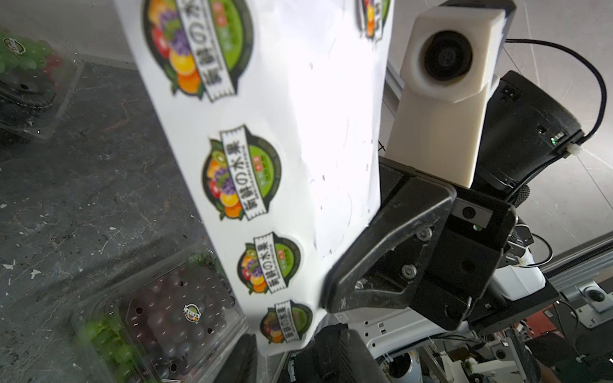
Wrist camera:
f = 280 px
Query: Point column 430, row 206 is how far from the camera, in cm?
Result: That's 12.5cm.
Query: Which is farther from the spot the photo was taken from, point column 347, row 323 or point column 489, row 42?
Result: point column 347, row 323
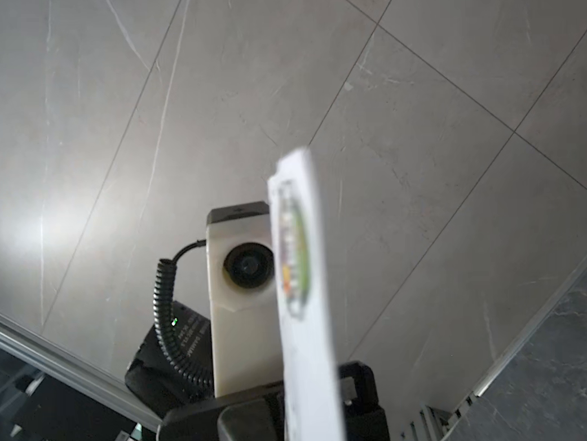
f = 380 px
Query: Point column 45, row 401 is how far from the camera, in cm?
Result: That's 77.8cm.
